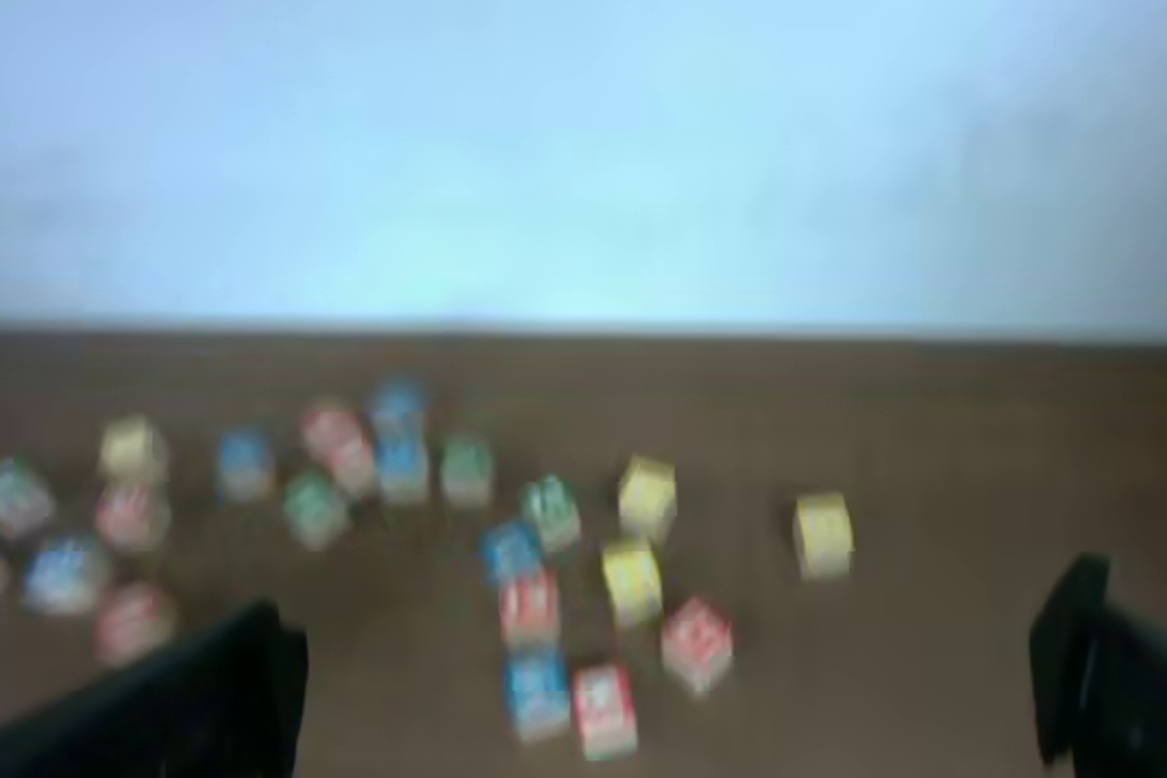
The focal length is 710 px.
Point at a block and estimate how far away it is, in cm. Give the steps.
Pixel: (647, 484)
Opposite edges: (619, 500), (676, 500)
Size in pixels = 676 − 619 = 57 px
Physical size ≈ 3.7 cm
Distance from the camera = focal length × physical size / size in pixels = 710 × 3.7 / 57 = 46.1 cm
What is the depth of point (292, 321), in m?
0.653
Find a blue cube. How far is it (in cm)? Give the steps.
Pixel: (536, 676)
Opposite edges: (508, 701), (566, 690)
Size in pixels = √((566 − 508)² + (701 − 690)²) = 59 px
Physical size ≈ 3.2 cm
Distance from the camera = focal length × physical size / size in pixels = 710 × 3.2 / 59 = 38.5 cm
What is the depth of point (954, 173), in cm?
48.5
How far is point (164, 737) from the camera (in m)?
0.072
